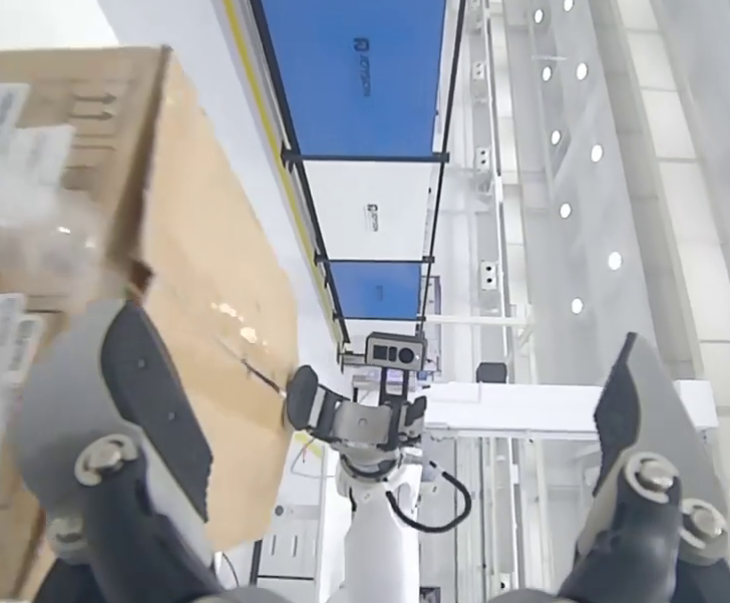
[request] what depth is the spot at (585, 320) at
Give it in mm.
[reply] Somewhere near 6532 millimeters.
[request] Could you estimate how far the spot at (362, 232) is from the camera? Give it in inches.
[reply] Somewhere near 167.7 inches.
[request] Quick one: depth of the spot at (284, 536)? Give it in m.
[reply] It's about 2.754 meters away.
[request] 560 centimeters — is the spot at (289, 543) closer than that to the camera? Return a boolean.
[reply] True
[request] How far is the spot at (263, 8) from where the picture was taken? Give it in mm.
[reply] I'd estimate 2518 millimeters.
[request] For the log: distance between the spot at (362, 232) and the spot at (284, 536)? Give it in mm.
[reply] About 2531 millimeters.
